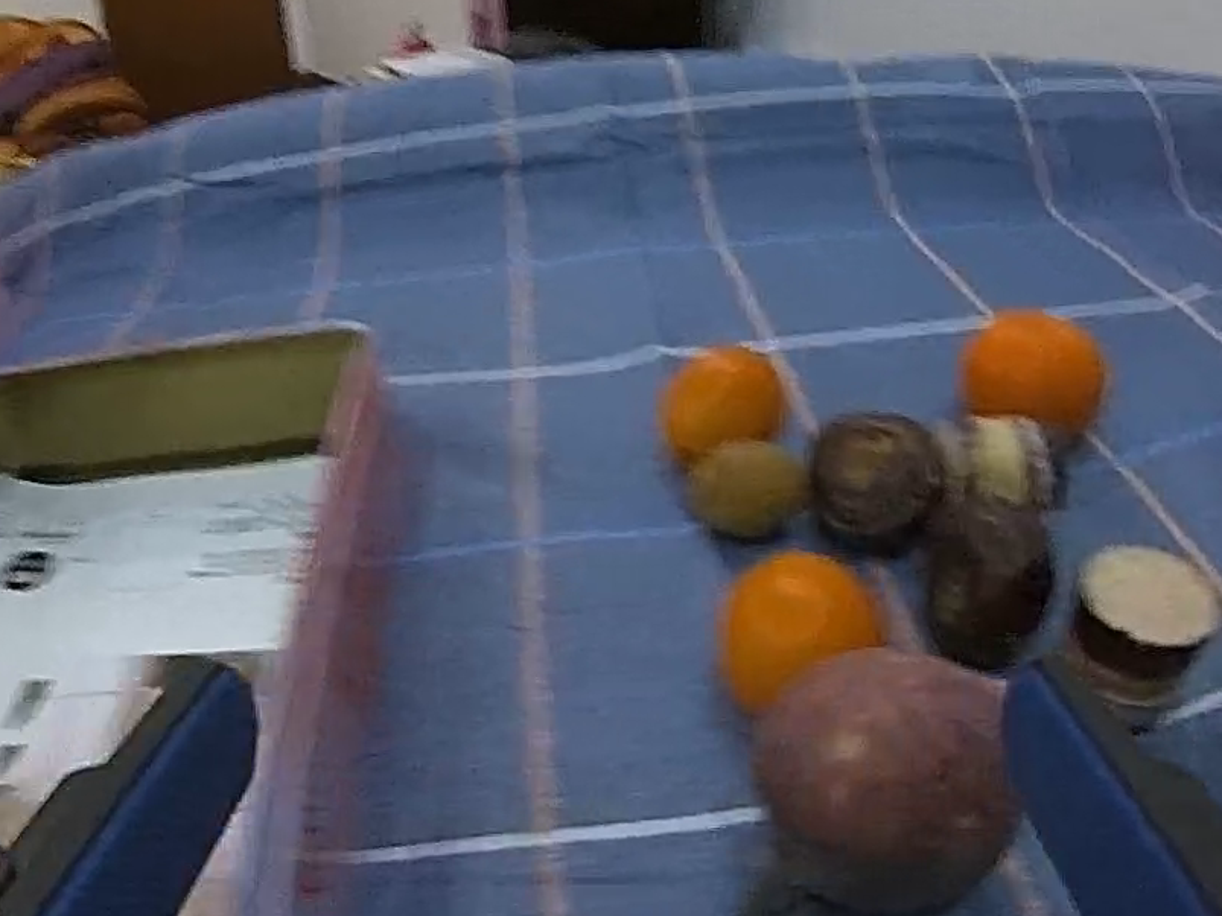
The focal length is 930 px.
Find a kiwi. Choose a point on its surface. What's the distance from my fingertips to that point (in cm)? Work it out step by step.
Where the fingertips would meet: at (624, 648), depth ≈ 13.1 cm
Kiwi: at (749, 489), depth ≈ 23.7 cm
Ahead = object depth - fingertip depth = 23.7 - 13.1 = 10.6 cm
Right of the fingertips ≈ 3.2 cm
Down from the fingertips ≈ -1.3 cm
Distance = sqrt(ahead^2 + right^2 + down^2) = sqrt(10.6^2 + 3.2^2 + (-1.3)^2) = 11.1 cm
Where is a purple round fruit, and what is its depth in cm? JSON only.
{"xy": [883, 782], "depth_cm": 13.1}
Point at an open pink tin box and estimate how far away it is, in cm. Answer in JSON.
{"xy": [76, 585], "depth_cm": 23.5}
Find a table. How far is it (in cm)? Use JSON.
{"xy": [502, 280], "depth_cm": 38.5}
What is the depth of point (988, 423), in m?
0.229
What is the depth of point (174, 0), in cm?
361.3
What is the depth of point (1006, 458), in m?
0.220
